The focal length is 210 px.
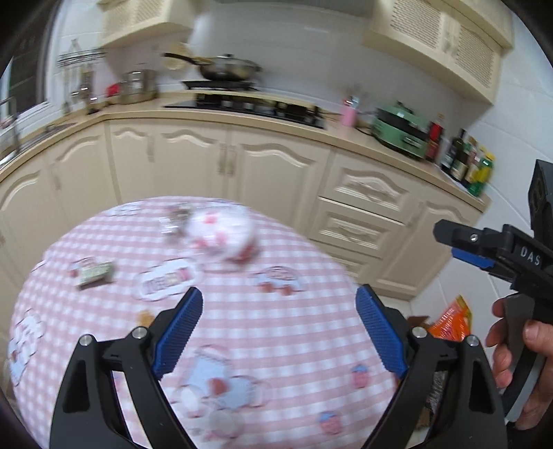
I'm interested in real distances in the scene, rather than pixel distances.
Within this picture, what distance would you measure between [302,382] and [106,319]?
9.42 inches

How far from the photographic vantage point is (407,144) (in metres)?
0.721

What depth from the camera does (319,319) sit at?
0.243 metres

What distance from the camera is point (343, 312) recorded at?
25.5 cm

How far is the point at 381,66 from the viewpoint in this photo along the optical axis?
836 mm

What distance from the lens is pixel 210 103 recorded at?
33.29 inches

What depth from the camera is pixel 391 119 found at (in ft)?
2.404

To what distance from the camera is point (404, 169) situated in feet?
2.250

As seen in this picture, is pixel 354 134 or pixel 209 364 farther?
pixel 354 134

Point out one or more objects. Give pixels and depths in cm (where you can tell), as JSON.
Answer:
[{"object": "crumpled white wad", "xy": [221, 235], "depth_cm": 27.5}, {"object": "small wrapper", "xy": [94, 274]}]

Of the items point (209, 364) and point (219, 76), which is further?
point (219, 76)

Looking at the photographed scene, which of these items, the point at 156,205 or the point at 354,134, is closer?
the point at 156,205

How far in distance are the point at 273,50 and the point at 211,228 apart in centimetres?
124.5

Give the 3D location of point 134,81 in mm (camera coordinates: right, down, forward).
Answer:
(-936, -977, 879)

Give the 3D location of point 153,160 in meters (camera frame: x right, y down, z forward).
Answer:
(-0.626, -0.357, 0.892)

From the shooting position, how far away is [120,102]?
3.198 ft

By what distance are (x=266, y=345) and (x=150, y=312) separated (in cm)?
14.1

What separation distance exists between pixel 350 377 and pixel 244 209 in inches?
12.68
